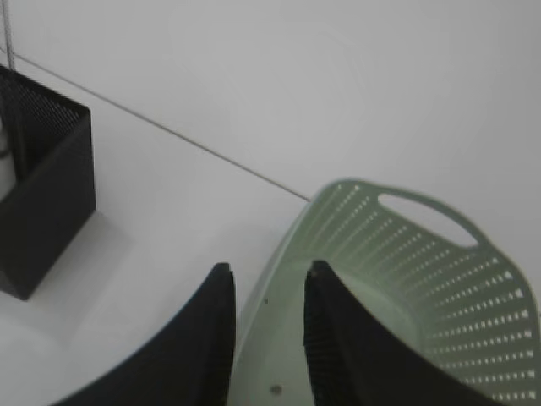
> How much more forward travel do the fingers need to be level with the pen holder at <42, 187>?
72 mm ahead.
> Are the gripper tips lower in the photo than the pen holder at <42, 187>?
Yes.
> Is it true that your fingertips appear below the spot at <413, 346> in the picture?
No.
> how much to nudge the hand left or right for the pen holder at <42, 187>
About 99 mm to the left.
